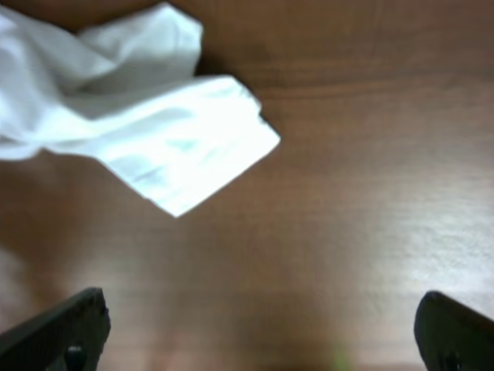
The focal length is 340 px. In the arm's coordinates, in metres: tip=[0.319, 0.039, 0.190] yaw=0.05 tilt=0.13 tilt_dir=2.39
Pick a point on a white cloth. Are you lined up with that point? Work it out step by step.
White cloth: at (94, 94)
Where the gripper would land: (284, 149)
Error right in the image ≈ -0.159 m
Error up in the image ≈ 0.044 m
Image right, in the arm's axes = (cos(yaw), sin(yaw)) = (cos(0.05), sin(0.05)) = (0.999, 0.050)
Image up, in the arm's axes = (-sin(yaw), cos(yaw)) = (-0.050, 0.999)
Move = error right * image right + error up * image up = -0.159 * (0.999, 0.050) + 0.044 * (-0.050, 0.999) = (-0.161, 0.036) m
Target = tip + move = (0.319, 0.039) + (-0.161, 0.036) = (0.158, 0.075) m
Distance to move = sqrt((-0.161)^2 + 0.036^2) = 0.165 m
Lined up (within 0.02 m)? 0.165 >= 0.02, so no
